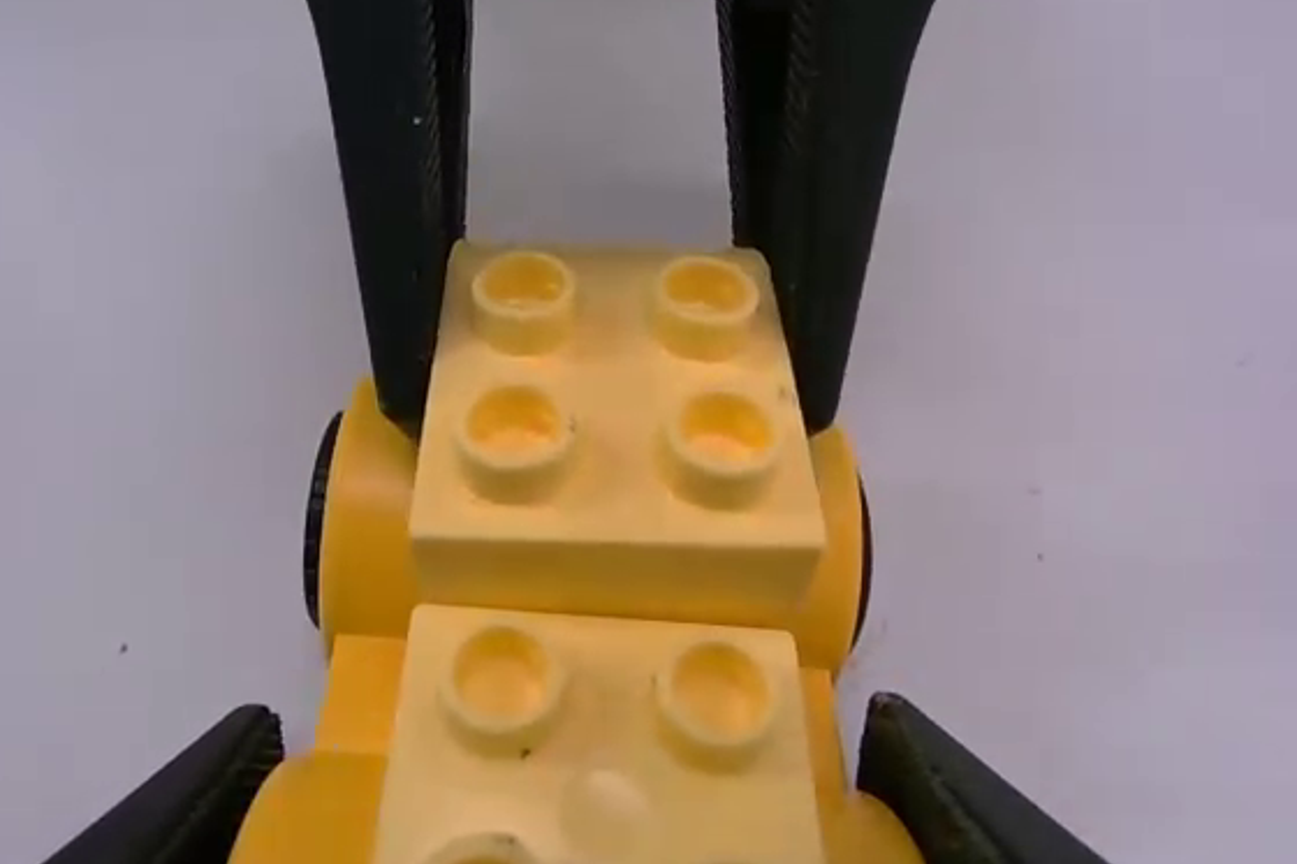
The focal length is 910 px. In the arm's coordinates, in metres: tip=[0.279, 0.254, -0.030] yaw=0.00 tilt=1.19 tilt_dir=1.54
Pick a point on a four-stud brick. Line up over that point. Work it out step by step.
Four-stud brick: pixel (617, 520)
Going straight down, the gripper lands at: (565, 753)
Offset right in the picture ≈ 0.001 m
Offset up in the picture ≈ 0.006 m
Picture right, in the arm's axes = (cos(yaw), sin(yaw)) = (cos(0.00), sin(0.00)) = (1.000, 0.000)
Picture up, in the arm's axes = (-sin(yaw), cos(yaw)) = (0.000, 1.000)
Move = offset right · picture right + offset up · picture up = 0.001 · (1.000, 0.000) + 0.006 · (0.000, 1.000) = (0.001, 0.006) m
Target = tip + move = (0.279, 0.254) + (0.001, 0.006) = (0.280, 0.260) m
Length of the move = √(0.001² + 0.006²) = 0.006 m
Lined up before the move (within 0.02 m)? 0.006 < 0.02, so yes
